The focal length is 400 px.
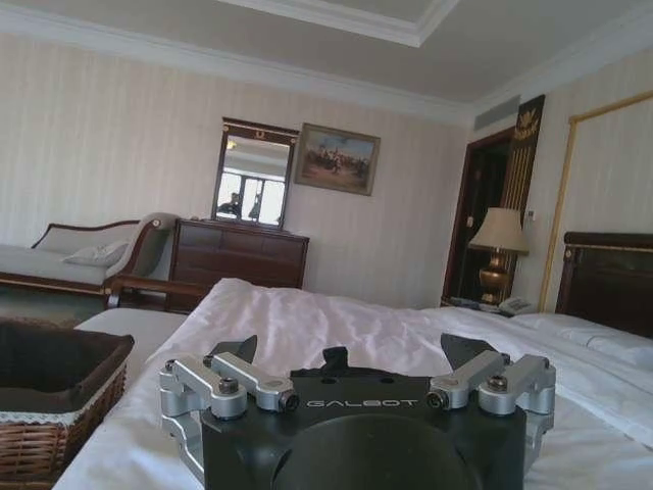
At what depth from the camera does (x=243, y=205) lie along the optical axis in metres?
3.860

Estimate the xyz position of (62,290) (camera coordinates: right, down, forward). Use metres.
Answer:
(-1.995, 0.306, 2.996)

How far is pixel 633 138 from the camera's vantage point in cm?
223.7

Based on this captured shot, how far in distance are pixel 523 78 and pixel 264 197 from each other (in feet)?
8.140

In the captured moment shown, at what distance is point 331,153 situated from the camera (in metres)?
3.984

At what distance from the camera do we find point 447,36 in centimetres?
290.1

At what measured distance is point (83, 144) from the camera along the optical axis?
3.616 meters

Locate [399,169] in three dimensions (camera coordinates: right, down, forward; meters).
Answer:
(0.726, -0.815, 4.113)

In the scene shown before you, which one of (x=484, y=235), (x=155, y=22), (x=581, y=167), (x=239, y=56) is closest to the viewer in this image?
(x=581, y=167)

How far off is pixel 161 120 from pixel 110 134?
46.8cm

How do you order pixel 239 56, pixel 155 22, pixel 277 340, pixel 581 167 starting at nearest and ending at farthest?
pixel 277 340, pixel 581 167, pixel 155 22, pixel 239 56

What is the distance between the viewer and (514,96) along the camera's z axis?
3444 millimetres

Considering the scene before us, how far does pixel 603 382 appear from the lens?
1082mm

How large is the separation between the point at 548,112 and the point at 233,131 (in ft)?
8.744

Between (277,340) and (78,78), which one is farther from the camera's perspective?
(78,78)

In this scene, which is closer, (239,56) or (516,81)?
(516,81)

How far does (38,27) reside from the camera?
3.490m

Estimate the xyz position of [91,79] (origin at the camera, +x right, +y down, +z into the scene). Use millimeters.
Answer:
(-2135, -1536, 3592)

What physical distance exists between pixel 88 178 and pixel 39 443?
12.013 feet

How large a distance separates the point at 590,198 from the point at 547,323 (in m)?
0.917

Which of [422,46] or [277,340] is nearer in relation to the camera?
[277,340]

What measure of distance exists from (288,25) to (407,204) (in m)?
2.005

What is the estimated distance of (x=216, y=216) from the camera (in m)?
3.822
